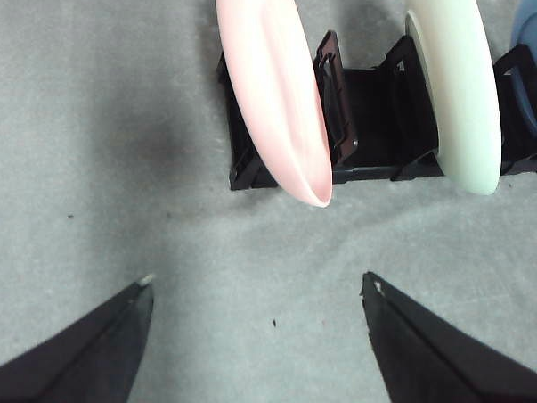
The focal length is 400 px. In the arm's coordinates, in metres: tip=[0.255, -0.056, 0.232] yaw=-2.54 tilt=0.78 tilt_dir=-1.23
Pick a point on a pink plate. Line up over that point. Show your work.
Pink plate: at (276, 130)
Going straight down, the gripper lands at: (195, 330)
Error right in the picture ≈ 0.025 m
Error up in the picture ≈ 0.095 m
Picture right, in the arm's axes = (cos(yaw), sin(yaw)) = (cos(-2.54), sin(-2.54)) = (-0.824, -0.566)
Picture up, in the arm's axes = (-sin(yaw), cos(yaw)) = (0.566, -0.824)
Move = error right * picture right + error up * picture up = 0.025 * (-0.824, -0.566) + 0.095 * (0.566, -0.824) = (0.033, -0.092) m
Goal = tip + move = (0.255, -0.056) + (0.033, -0.092) = (0.288, -0.148) m
Distance to move = sqrt(0.033^2 + (-0.092)^2) = 0.098 m
Already lined up (within 0.02 m)? 0.098 >= 0.02, so no
